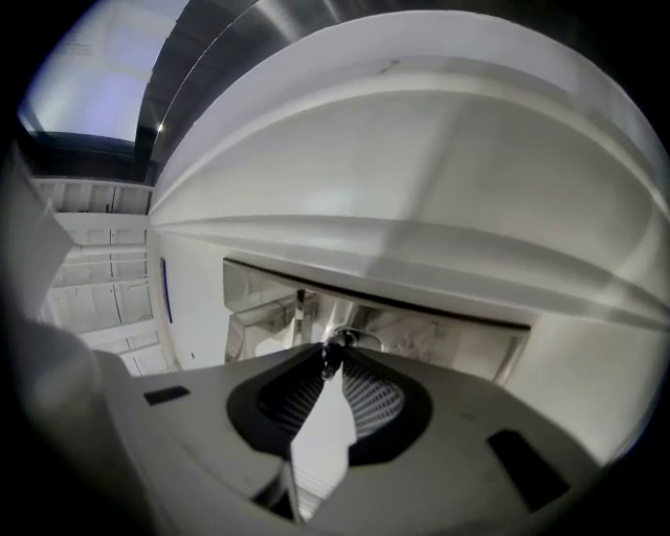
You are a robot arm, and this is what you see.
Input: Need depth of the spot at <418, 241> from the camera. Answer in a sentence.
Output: In this image, the depth of the spot at <418, 241> is roughly 7.0 centimeters.
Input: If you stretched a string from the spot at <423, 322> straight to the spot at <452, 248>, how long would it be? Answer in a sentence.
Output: The straight-line distance between the spot at <423, 322> and the spot at <452, 248> is 5.3 centimeters.
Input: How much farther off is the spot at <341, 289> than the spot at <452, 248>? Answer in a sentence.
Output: The depth gap between the spot at <452, 248> and the farther spot at <341, 289> is 6.1 centimeters.
